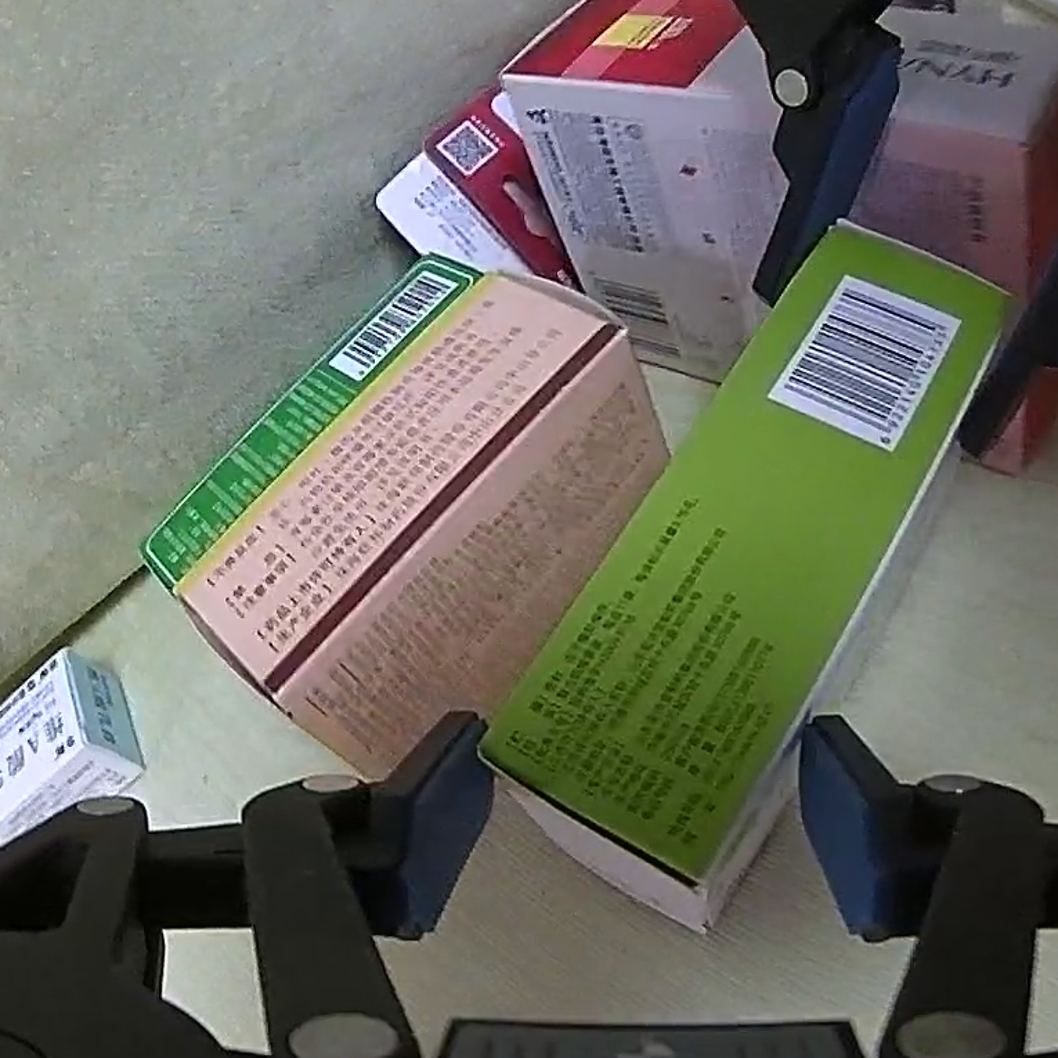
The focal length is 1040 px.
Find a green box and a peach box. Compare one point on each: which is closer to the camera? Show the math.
Green box: pixel (646, 740), depth ≈ 14.8 cm
Peach box: pixel (392, 540), depth ≈ 19.4 cm
Comparison: 14.8 < 19.4
Answer: green box
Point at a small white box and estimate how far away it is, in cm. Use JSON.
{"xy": [54, 746], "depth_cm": 25.5}
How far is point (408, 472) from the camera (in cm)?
20.2
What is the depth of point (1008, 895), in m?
0.081
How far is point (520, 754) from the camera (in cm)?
14.8
